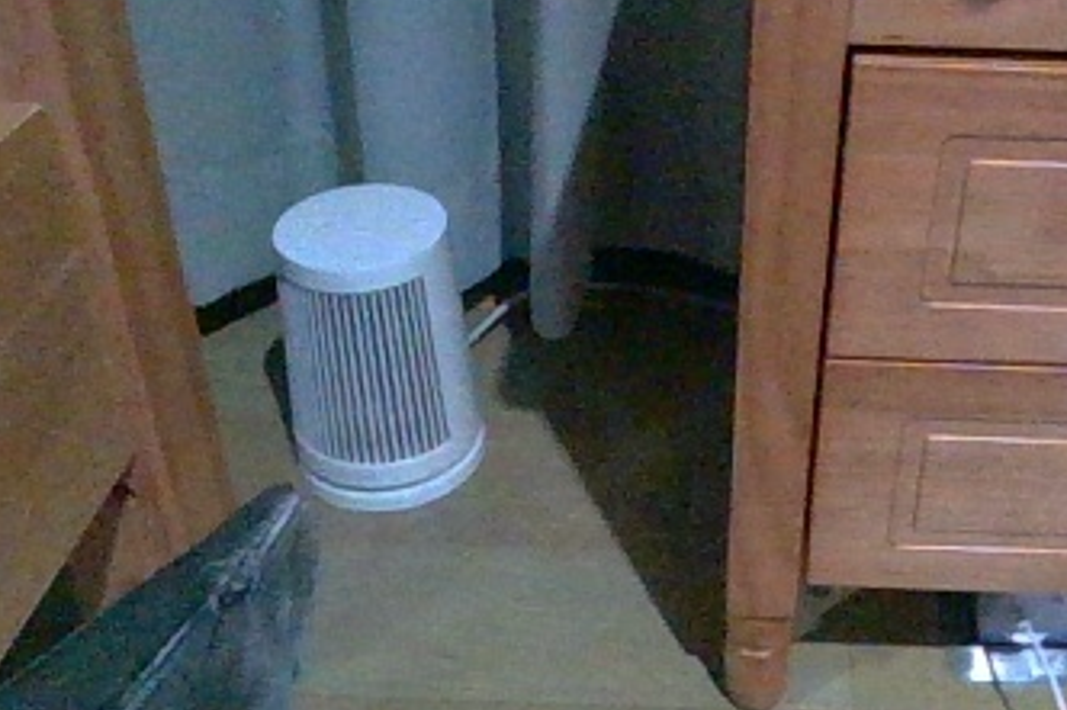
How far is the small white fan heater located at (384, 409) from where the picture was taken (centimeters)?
83 centimeters
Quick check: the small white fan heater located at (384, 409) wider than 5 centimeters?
yes
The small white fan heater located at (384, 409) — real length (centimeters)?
22 centimeters
